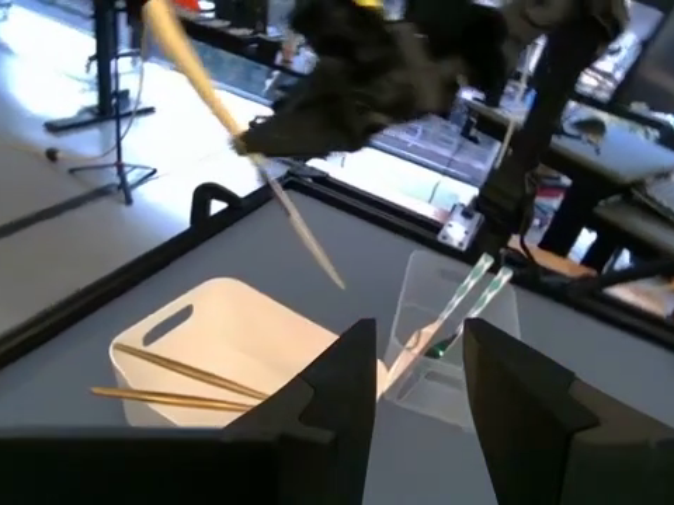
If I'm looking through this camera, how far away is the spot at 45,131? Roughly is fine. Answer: 259 centimetres or so.
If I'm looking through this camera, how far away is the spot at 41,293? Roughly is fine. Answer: 162 centimetres or so.
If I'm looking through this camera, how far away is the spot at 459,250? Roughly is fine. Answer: 75 centimetres or so.
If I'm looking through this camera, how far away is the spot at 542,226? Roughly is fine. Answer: 109 centimetres or so.
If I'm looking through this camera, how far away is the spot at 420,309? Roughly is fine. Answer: 61 centimetres or so.
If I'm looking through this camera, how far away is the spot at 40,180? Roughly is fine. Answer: 219 centimetres or so.
